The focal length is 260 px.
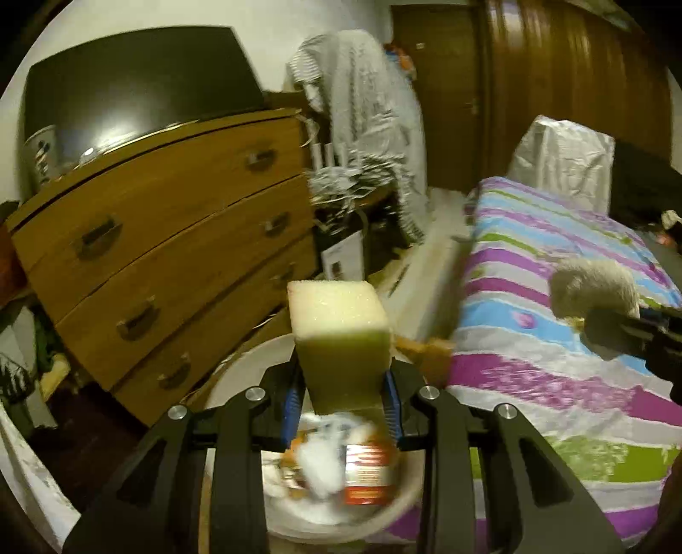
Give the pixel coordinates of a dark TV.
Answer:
(141, 85)

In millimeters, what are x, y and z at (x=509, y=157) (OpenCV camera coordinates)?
(1319, -984, 1594)

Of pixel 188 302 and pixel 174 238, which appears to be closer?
pixel 174 238

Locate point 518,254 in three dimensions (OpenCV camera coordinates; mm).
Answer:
(399, -62, 499)

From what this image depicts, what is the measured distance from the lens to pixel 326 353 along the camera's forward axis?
8.2 centimetres

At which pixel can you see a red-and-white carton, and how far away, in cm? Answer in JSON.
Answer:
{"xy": [368, 472], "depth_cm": 27.4}

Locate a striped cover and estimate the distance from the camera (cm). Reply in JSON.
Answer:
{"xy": [554, 341], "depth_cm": 30.1}

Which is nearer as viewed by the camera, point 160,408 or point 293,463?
point 293,463

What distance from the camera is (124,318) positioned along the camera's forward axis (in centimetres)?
36.9

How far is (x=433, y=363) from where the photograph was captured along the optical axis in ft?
0.962

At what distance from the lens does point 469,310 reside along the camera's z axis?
0.403 meters

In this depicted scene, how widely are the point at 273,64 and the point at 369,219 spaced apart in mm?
938

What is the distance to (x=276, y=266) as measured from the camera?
77.1cm

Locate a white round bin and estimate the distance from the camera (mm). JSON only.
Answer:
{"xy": [238, 370], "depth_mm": 285}

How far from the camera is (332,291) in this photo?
0.092m

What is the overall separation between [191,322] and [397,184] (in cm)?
105.4

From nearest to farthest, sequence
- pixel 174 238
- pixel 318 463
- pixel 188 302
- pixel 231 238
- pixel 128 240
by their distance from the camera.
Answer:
pixel 318 463 → pixel 128 240 → pixel 174 238 → pixel 188 302 → pixel 231 238

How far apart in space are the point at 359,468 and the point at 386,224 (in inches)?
43.06

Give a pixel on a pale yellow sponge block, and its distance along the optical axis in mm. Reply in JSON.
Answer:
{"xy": [339, 337], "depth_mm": 80}

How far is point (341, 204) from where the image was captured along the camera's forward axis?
3.299 feet

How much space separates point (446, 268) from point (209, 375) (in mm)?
1237

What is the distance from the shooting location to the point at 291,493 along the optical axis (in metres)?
0.268
